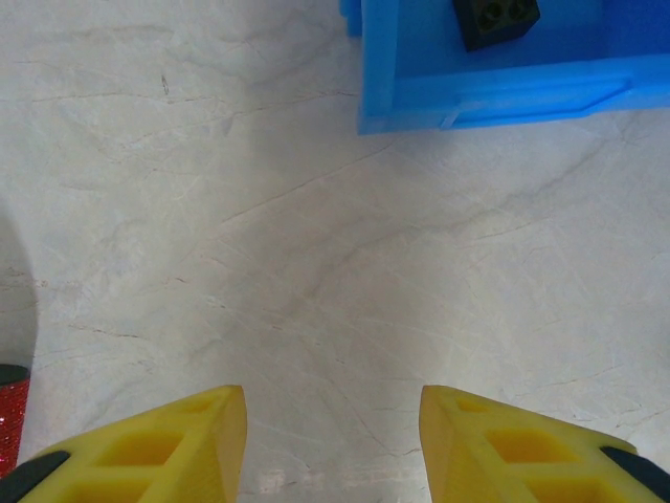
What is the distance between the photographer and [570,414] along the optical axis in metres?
0.227

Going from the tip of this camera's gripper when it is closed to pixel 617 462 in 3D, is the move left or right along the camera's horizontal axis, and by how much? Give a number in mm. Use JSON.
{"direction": "right", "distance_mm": 41}

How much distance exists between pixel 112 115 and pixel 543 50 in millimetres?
238

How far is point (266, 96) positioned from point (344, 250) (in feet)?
0.311

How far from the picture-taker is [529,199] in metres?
0.225

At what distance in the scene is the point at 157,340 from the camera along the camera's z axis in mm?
228

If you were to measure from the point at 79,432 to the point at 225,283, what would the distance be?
0.390 ft

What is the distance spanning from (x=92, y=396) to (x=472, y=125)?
250 millimetres

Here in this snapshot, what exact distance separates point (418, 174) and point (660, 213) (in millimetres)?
136

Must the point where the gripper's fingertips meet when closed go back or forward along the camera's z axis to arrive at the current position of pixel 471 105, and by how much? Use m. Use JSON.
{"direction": "forward", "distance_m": 0.081}

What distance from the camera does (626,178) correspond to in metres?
0.224

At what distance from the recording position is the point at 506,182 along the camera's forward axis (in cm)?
22.5

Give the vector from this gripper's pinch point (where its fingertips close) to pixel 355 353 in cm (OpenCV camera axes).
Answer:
(1.4, 2.1, 13.5)

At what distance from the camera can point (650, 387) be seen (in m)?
0.226

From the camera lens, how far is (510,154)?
0.225 m

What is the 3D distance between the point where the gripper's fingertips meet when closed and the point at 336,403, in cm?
14.4

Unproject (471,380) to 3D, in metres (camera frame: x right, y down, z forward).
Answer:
(0.079, 0.071, 0.227)

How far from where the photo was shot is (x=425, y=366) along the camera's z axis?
22.7cm

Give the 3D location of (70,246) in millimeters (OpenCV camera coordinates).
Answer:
(-144, -3, 228)

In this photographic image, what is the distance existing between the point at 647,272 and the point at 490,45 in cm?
15.2

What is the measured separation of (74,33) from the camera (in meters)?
0.225

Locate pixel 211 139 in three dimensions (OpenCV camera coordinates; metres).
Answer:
(-0.064, -0.062, 0.226)
